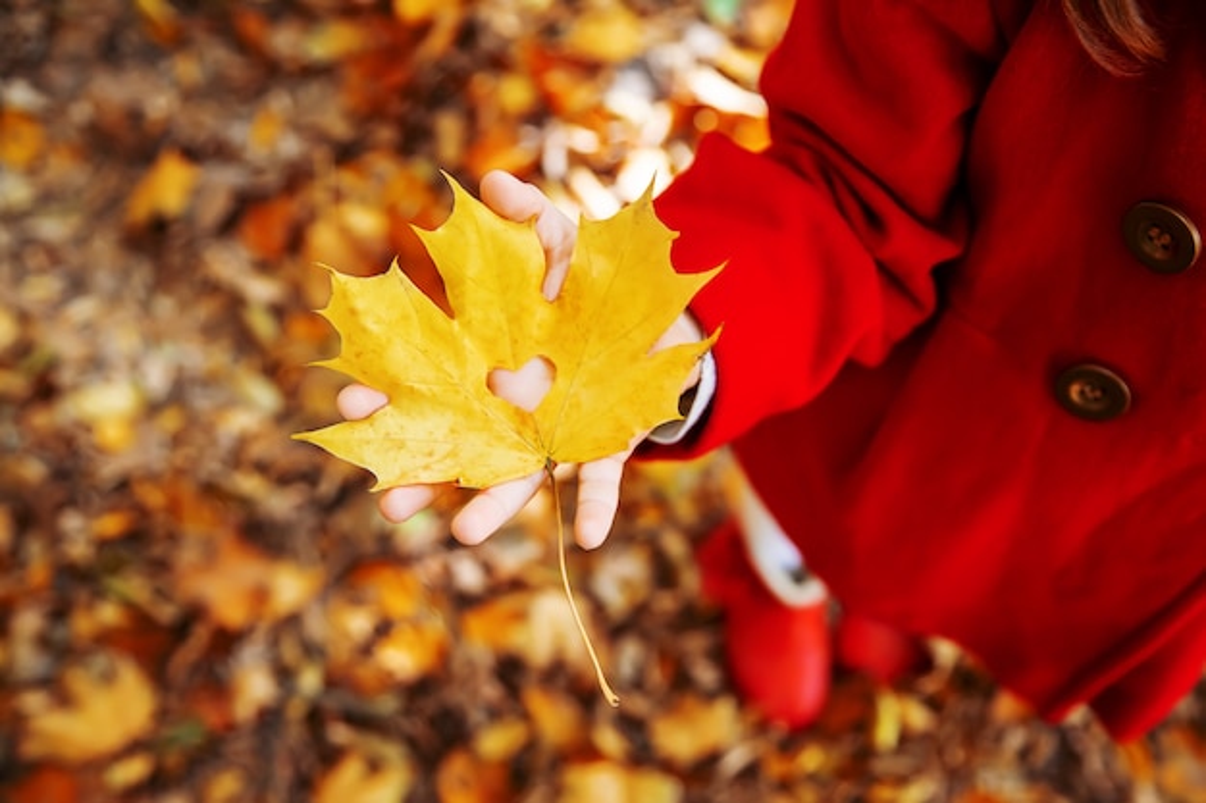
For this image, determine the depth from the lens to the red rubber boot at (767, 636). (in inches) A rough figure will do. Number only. 47
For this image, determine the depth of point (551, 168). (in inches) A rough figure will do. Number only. 55
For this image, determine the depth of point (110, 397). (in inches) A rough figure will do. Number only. 50
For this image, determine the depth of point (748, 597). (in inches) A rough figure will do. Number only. 47
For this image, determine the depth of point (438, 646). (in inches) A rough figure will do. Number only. 47
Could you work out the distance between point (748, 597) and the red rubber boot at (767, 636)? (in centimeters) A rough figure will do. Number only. 3
